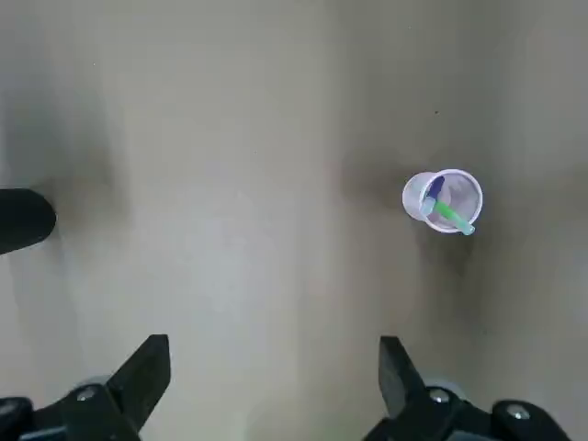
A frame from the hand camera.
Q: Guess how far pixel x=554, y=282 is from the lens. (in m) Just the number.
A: 0.622
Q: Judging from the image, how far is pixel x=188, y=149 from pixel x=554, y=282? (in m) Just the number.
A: 0.672
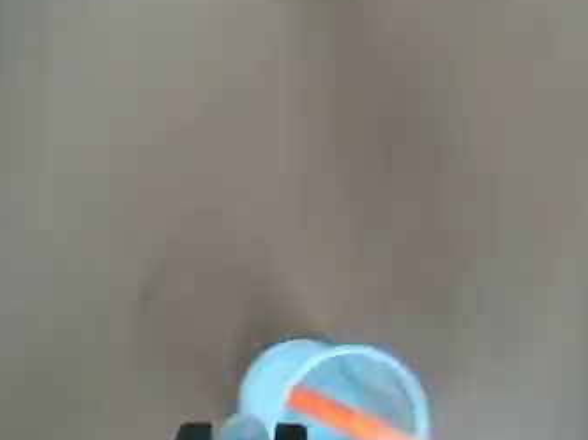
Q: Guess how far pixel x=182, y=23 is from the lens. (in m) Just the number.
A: 0.457
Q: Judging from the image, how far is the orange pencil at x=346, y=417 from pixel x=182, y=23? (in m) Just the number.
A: 0.274
